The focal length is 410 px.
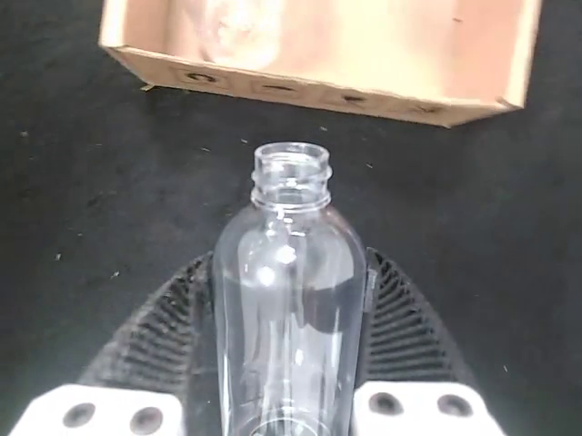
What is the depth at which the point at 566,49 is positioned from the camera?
210 mm

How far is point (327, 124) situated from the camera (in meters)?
0.206

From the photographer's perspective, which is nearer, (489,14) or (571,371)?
(489,14)

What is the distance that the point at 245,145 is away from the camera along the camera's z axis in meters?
0.204

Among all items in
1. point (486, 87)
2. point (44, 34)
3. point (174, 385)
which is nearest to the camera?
point (174, 385)

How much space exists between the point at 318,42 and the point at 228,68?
0.229 ft

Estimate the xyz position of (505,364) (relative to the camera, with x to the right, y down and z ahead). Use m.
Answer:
(0.114, 0.078, 0.214)

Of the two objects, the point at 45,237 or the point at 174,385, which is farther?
the point at 45,237

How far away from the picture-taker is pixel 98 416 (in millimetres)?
73

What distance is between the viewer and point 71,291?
20.2 cm

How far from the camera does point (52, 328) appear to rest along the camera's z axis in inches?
7.94

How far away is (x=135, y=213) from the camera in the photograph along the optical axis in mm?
202

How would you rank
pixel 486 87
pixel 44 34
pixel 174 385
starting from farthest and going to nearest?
1. pixel 44 34
2. pixel 486 87
3. pixel 174 385

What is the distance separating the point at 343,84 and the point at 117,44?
8.2 centimetres

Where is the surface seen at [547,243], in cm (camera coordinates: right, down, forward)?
(13.5, 1.6, 21.3)

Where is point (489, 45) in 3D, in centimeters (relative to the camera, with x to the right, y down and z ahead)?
(8.5, -7.0, 17.2)

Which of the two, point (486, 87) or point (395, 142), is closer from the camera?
point (486, 87)

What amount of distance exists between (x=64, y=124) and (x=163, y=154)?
0.160 ft

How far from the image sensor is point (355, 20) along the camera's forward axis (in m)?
0.204

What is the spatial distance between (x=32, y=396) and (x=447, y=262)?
217 mm

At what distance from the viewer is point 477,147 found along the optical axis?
21.0 cm

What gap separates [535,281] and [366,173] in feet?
0.341

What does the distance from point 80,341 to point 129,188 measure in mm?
79
